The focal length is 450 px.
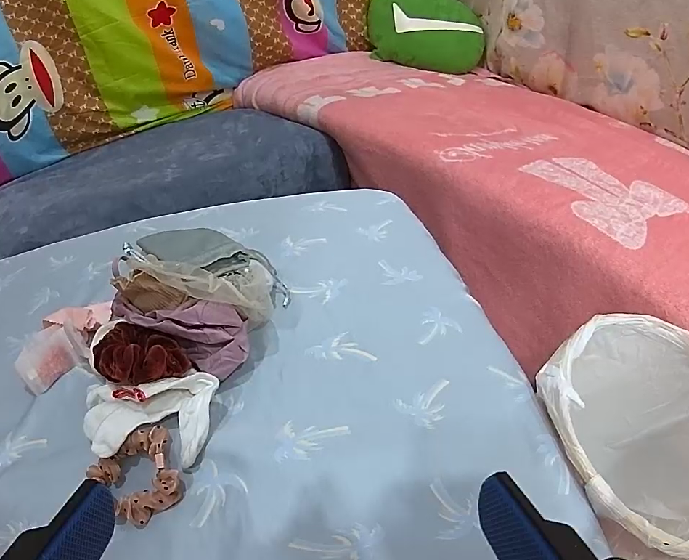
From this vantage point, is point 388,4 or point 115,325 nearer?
point 115,325

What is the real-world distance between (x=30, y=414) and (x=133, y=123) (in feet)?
2.82

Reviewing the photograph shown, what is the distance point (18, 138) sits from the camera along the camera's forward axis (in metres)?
0.77

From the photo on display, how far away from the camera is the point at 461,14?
115.8 centimetres

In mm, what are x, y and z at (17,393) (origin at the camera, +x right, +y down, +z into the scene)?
(-311, 98, 332)

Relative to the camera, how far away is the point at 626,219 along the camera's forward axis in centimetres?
49.8

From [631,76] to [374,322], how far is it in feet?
3.21

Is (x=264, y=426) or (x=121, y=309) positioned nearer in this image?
(x=264, y=426)

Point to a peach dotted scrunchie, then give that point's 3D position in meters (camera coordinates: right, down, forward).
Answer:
[150, 483], at (-0.136, 0.141, 0.269)

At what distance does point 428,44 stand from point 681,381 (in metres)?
1.12

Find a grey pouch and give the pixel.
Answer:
(186, 247)

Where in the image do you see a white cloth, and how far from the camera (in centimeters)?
(150, 418), 28.4 centimeters

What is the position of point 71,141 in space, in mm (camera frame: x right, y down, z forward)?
(-623, -352, 876)

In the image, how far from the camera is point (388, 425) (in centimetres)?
31.4

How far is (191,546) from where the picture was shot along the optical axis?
0.23m

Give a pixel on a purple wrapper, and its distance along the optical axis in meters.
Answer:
(194, 323), 0.316 meters

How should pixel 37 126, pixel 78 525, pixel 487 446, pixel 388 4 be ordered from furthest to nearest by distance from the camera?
pixel 388 4, pixel 37 126, pixel 487 446, pixel 78 525

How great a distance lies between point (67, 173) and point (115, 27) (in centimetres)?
35.3

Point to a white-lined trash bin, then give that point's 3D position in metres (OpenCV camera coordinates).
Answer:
[658,428], at (0.370, 0.151, 0.401)

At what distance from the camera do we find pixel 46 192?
732 mm

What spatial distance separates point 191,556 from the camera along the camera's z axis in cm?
22.8

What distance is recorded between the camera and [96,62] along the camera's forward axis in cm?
81.1

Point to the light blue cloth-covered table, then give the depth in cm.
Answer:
(324, 530), 24.8 cm
